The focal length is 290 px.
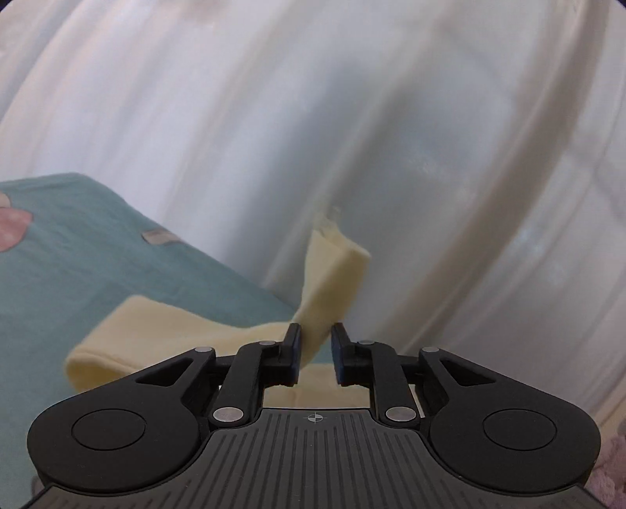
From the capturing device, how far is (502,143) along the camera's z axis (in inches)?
13.84

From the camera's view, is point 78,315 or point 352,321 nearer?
point 78,315

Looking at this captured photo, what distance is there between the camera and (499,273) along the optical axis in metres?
0.432

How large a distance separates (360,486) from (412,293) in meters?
0.406

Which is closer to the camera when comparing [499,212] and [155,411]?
[155,411]

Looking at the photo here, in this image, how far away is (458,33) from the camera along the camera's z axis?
12.23 inches

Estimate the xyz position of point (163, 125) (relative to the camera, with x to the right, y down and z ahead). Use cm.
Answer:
(-25.3, -21.9, 41.1)

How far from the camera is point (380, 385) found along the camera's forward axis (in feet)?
0.238

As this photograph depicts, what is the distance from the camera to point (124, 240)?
1.121 feet

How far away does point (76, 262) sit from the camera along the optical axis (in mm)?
249

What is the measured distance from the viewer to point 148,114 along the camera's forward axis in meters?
0.407

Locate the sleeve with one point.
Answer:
(333, 282)

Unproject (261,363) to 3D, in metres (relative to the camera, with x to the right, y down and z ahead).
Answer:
(-0.017, 0.034, 0.087)

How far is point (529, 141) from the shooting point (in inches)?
13.51

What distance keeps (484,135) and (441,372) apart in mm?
413

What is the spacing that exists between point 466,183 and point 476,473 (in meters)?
0.419

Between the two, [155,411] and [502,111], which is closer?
[155,411]

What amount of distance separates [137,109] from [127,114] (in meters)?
0.024
